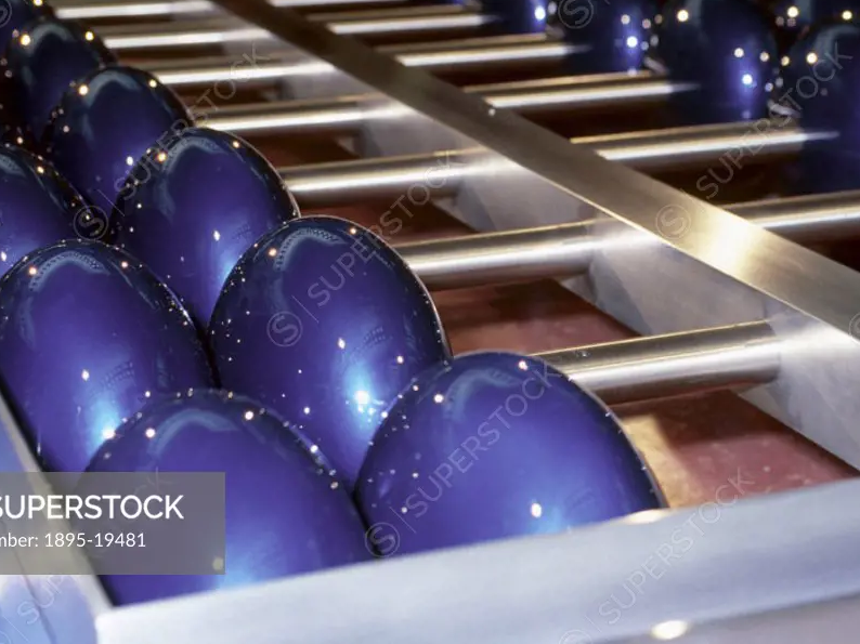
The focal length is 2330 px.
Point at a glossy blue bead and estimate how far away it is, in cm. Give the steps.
Location: (497, 457)
Edge pixels: (364, 465), (635, 448)
Size in pixels = sqrt((635 - 364)**2 + (465 - 448)**2) = 272 px
Actual size ~ 2.0 cm
Depth = focal length * actual size / size in pixels = 2330 * 2.0 / 272 = 17.1 cm
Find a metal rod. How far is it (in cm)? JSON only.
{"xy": [766, 214], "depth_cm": 24.6}
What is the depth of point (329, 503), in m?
0.166
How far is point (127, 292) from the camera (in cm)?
18.8
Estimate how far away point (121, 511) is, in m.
0.161
